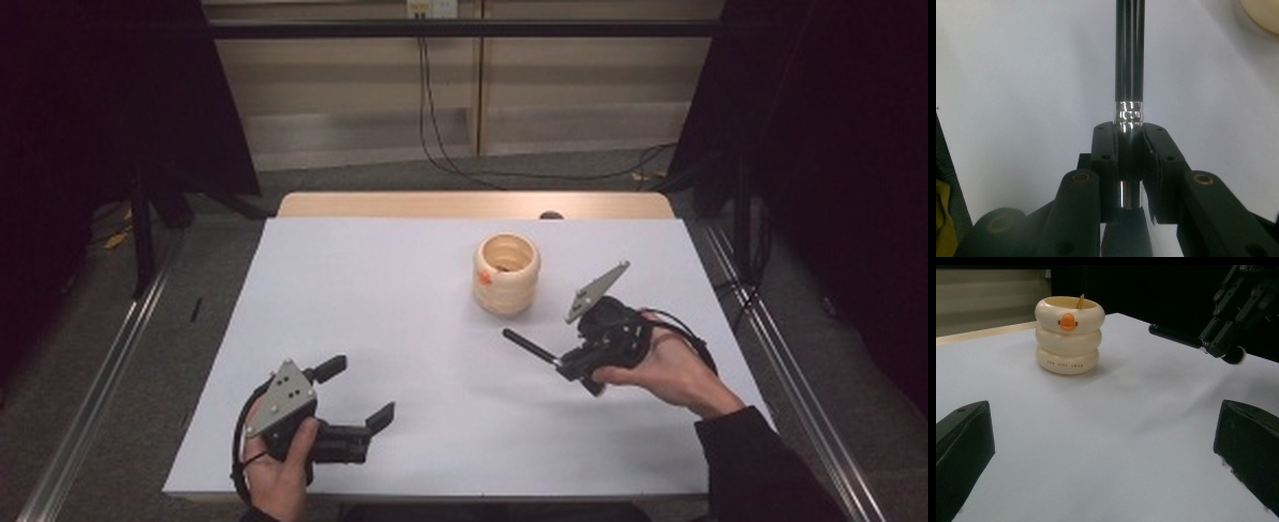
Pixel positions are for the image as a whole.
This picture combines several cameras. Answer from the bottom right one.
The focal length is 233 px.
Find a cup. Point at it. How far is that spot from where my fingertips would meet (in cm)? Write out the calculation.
Where the fingertips would meet: pixel (1099, 409), depth ≈ 11.4 cm
Cup: pixel (1069, 335), depth ≈ 32.3 cm
Forward = object depth - fingertip depth = 32.3 - 11.4 = 20.9 cm
Right of the fingertips ≈ -2.4 cm
Down from the fingertips ≈ -8.9 cm
Total distance = √(forward² + right² + down²) = √(20.9² + (-2.4)² + (-8.9)²) = 22.8 cm
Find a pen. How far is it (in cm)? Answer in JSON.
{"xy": [1174, 335], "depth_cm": 25.3}
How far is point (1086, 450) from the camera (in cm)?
23.4
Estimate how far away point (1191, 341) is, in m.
0.266
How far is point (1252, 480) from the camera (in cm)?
7.5
